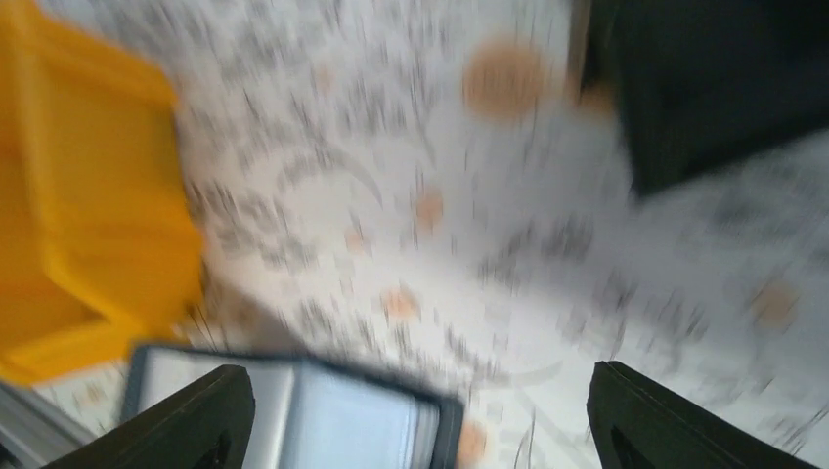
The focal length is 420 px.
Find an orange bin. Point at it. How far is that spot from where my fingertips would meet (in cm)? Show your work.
Where the fingertips would meet: at (424, 387), depth ≈ 9.5 cm
Orange bin: at (102, 239), depth ≈ 18.3 cm
Ahead = object depth - fingertip depth = 18.3 - 9.5 = 8.8 cm
Right of the fingertips ≈ -14.0 cm
Down from the fingertips ≈ -3.3 cm
Distance = √(ahead² + right² + down²) = √(8.8² + (-14.0)² + (-3.3)²) = 16.9 cm
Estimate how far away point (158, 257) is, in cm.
21.0
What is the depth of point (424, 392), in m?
0.193
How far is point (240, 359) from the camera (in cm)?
20.5
